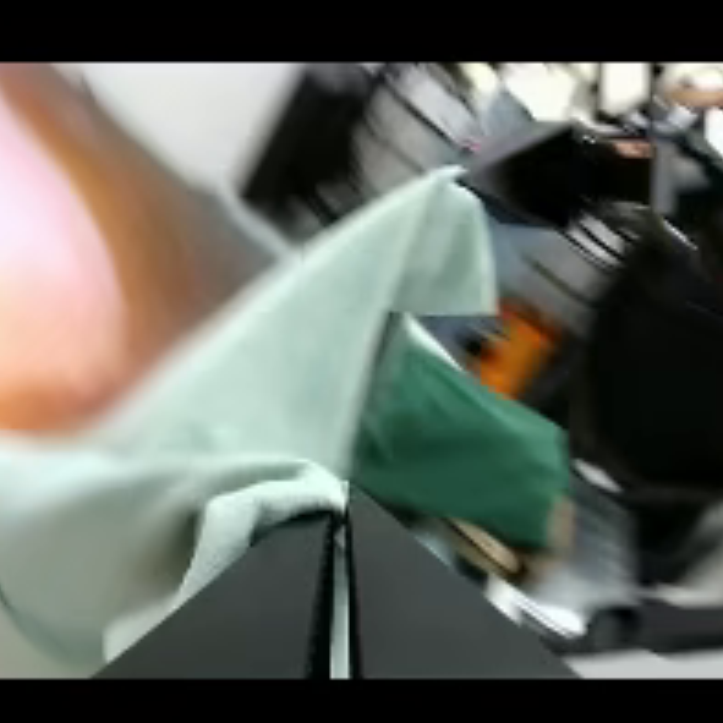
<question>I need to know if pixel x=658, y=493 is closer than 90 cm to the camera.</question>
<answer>No</answer>
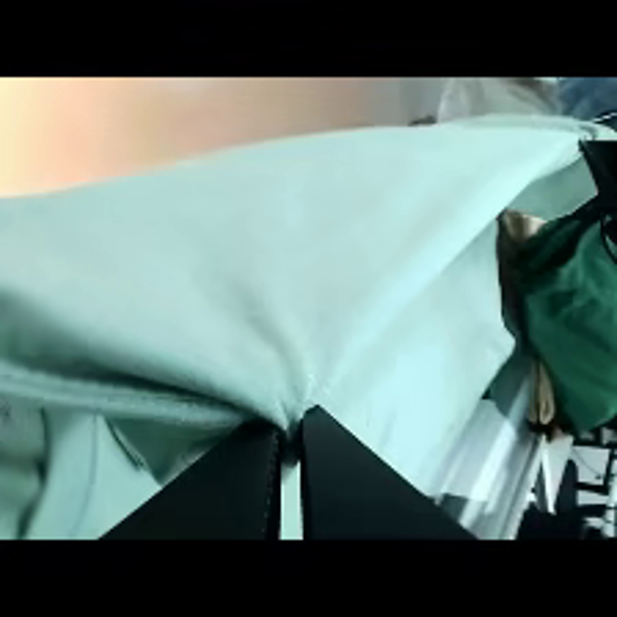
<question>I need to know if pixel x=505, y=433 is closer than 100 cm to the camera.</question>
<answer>Yes</answer>
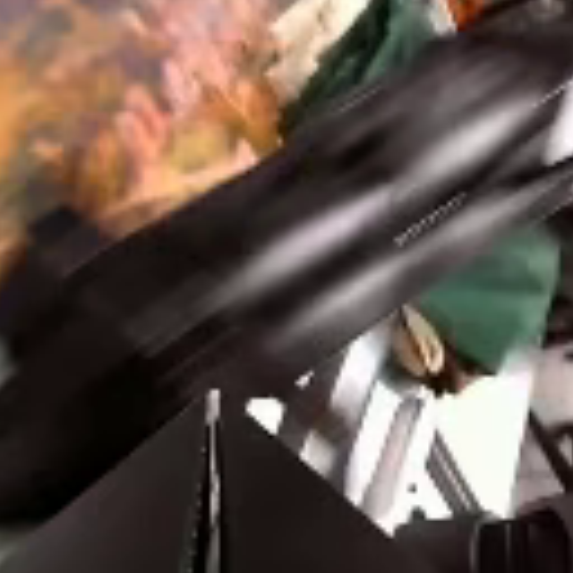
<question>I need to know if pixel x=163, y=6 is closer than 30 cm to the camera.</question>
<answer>No</answer>
